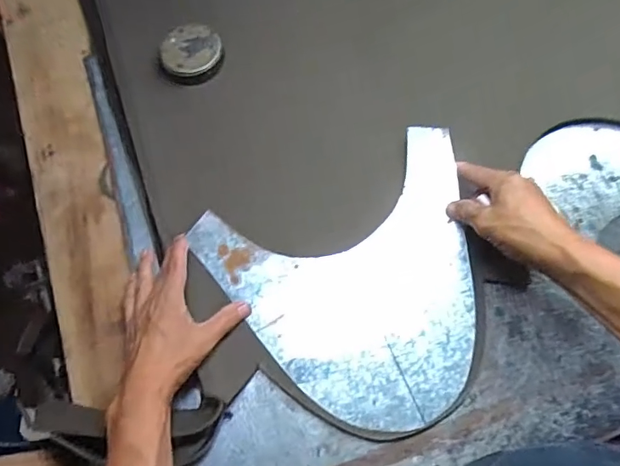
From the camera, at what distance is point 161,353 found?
417 mm

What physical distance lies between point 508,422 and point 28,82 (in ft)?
2.22

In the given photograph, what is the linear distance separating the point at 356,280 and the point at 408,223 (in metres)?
0.08

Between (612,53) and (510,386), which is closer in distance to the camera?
(510,386)

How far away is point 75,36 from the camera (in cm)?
64.0

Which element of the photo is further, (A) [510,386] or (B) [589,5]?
(B) [589,5]

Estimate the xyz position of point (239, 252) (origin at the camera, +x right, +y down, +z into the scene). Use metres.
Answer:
(-0.075, 0.020, 0.509)

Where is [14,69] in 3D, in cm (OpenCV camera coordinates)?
(-38.4, -21.3, 62.3)

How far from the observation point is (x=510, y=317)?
1.552 feet

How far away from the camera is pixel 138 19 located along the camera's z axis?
60.2 centimetres

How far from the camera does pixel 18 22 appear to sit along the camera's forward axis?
65.2 cm

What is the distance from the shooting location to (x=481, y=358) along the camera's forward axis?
45.8 centimetres

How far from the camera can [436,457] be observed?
1.425ft

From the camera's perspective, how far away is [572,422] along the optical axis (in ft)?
1.42

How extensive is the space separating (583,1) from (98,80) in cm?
73.8

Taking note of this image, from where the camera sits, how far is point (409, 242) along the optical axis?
50.6cm

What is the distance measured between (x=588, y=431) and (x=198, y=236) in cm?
41.7

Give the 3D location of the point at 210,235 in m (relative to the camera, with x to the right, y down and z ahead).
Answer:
(-0.108, 0.002, 0.517)

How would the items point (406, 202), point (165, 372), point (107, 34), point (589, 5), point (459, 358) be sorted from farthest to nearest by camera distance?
point (589, 5) → point (107, 34) → point (406, 202) → point (459, 358) → point (165, 372)

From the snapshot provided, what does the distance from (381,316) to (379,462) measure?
5.19 inches

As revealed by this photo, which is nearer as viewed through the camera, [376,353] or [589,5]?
[376,353]

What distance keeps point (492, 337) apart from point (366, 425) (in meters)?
0.15

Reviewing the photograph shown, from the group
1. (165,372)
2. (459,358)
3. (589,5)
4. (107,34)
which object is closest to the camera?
(165,372)
